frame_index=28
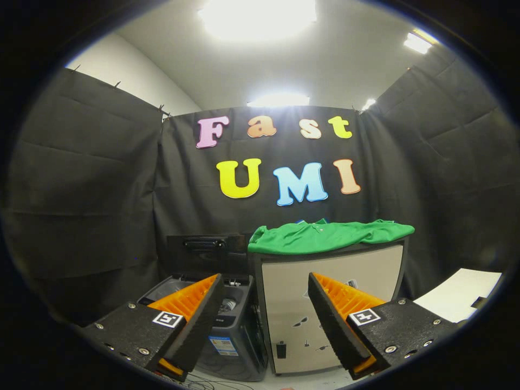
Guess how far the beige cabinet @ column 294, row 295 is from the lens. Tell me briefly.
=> Estimated at 35.9 cm.
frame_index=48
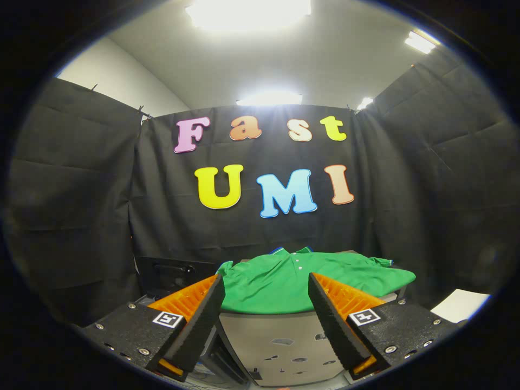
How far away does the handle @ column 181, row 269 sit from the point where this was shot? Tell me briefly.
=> About 51.4 cm.
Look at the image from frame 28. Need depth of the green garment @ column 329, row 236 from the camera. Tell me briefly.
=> 40.7 cm, roughly.
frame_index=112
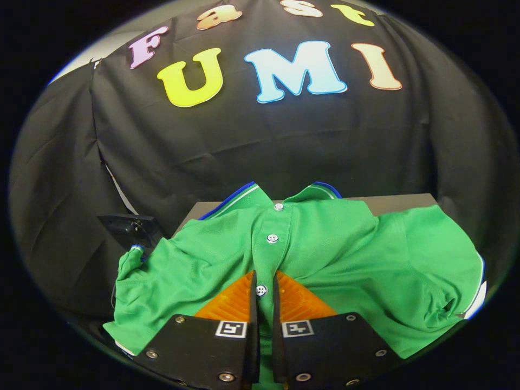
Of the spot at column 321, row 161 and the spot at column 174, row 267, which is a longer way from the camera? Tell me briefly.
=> The spot at column 321, row 161 is farther.
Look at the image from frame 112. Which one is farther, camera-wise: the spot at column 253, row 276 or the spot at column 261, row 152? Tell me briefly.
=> The farther one is the spot at column 261, row 152.
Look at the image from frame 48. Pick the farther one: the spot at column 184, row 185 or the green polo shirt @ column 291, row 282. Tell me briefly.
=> It's the spot at column 184, row 185.
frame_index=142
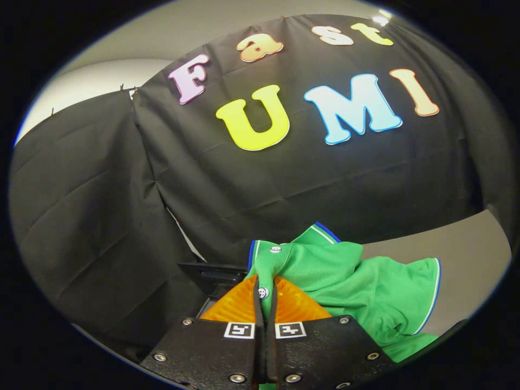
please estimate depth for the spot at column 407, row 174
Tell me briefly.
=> 59.2 cm or so.
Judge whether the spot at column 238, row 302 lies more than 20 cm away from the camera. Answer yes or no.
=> No
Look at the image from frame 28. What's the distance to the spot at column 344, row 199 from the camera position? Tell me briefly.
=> Roughly 116.3 cm.
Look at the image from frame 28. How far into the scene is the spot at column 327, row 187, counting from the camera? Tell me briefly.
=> The depth is 119.7 cm.
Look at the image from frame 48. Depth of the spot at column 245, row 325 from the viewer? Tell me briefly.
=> 24.9 cm, roughly.
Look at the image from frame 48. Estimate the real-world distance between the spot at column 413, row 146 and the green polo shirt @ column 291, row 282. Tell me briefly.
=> I get 104.2 cm.
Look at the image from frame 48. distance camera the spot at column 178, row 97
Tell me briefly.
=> Roughly 221.7 cm from the viewpoint.
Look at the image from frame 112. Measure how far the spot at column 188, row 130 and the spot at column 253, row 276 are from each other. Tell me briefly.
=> ~78.9 cm
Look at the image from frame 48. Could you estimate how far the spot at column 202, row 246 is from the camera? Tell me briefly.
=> About 103.1 cm.
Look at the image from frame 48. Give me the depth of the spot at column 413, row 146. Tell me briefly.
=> Roughly 69.7 cm.
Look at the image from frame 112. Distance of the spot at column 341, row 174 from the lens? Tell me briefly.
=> Roughly 73.0 cm from the viewpoint.
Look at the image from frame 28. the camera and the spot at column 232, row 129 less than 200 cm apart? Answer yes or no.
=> Yes
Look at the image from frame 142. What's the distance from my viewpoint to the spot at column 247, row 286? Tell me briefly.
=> Depth: 11.8 cm.
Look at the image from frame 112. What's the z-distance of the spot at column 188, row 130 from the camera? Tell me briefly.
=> Roughly 71.5 cm.
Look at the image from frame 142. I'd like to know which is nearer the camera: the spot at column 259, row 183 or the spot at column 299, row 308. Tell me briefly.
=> The spot at column 299, row 308 is closest.
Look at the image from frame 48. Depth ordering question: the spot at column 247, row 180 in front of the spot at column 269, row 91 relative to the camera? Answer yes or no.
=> Yes
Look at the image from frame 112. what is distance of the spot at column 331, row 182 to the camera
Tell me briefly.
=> The camera is 76.2 cm from the spot at column 331, row 182.
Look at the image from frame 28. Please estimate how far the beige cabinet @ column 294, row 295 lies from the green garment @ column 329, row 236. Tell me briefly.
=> That's roughly 18.9 cm.
